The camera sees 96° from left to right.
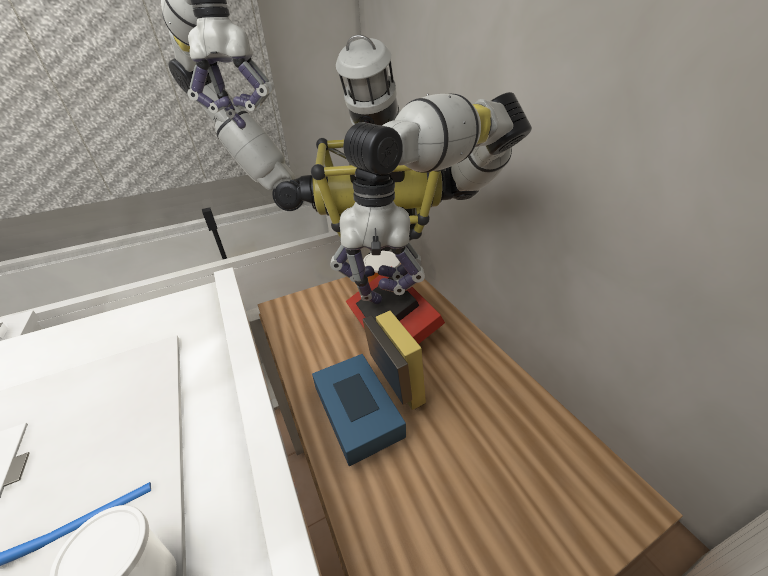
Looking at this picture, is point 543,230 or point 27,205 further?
point 27,205

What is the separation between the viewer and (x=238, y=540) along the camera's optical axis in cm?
46.0

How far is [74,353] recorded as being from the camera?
2.486ft

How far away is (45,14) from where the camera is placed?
53.15 inches

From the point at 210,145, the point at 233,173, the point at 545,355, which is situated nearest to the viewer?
the point at 545,355

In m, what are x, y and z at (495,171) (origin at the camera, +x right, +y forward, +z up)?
(0.364, 1.134, 0.381)

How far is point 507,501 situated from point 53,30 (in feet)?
7.22

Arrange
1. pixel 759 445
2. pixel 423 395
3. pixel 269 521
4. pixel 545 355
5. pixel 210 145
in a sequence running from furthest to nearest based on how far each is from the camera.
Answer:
pixel 210 145, pixel 545 355, pixel 759 445, pixel 423 395, pixel 269 521

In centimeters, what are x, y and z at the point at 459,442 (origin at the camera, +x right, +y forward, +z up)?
(14.4, 66.0, -29.4)

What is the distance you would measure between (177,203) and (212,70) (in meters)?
1.54

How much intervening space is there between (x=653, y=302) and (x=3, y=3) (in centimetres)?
251.8

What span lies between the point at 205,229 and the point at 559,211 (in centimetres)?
193.0

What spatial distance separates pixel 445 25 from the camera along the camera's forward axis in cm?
152.2

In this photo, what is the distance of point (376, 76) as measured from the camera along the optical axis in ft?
3.42

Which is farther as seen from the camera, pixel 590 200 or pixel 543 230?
pixel 543 230

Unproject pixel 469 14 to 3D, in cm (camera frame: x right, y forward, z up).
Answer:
(34.1, 138.6, 109.1)

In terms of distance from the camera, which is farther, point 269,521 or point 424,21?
point 424,21

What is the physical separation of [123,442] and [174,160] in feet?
5.41

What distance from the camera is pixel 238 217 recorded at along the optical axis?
220.0cm

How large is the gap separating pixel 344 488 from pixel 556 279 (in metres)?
1.16

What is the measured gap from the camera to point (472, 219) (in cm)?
175.7

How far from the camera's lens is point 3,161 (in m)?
1.50

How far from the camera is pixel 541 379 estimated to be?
1651 mm
